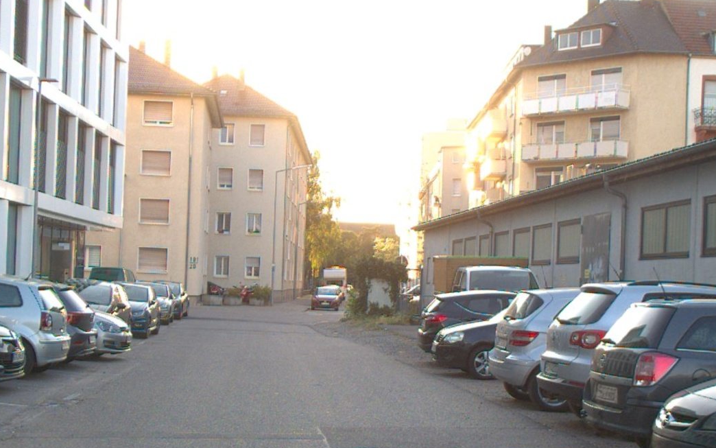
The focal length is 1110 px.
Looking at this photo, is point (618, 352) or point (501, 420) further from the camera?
point (501, 420)

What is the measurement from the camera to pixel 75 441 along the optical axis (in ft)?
34.5

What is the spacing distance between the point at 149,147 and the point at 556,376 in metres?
55.1

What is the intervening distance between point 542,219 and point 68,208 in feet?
55.8

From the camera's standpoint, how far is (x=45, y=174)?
120ft

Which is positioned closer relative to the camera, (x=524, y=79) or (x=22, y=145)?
(x=22, y=145)

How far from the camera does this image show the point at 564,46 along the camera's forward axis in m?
71.9

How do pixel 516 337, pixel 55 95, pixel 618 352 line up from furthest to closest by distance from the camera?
pixel 55 95, pixel 516 337, pixel 618 352

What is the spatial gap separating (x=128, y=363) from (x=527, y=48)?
59.5 m

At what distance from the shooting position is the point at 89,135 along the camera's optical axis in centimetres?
4184

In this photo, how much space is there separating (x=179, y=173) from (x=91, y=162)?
77.6 ft

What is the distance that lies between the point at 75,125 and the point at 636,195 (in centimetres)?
2246

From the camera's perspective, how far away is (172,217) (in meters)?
65.2

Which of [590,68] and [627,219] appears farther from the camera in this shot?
[590,68]

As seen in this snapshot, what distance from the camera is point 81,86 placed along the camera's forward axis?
137 ft

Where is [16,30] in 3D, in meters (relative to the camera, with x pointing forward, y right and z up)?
(32.19, -9.97, 5.40)

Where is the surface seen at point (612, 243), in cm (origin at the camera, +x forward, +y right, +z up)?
(2481, 560, -41)

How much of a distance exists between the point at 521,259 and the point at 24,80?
51.8 feet

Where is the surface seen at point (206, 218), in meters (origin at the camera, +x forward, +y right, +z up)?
(73.13, -10.06, 0.37)

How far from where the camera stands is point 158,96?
65473 millimetres

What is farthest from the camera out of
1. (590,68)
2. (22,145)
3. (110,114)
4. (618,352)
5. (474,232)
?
(590,68)

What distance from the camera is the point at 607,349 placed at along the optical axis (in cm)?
1017

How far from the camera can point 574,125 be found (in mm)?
70910
